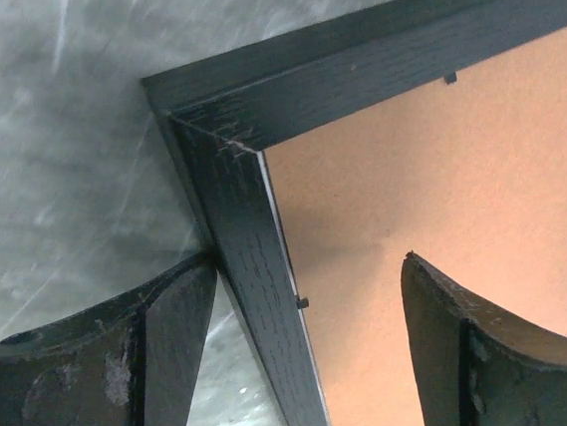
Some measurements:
Point (169, 290) — depth?
10.7cm
Point (311, 20) — depth?
12.5cm
Point (460, 11) — depth?
12.8cm
Point (42, 273) — depth?
13.0cm
Point (461, 162) — depth?
17.3cm
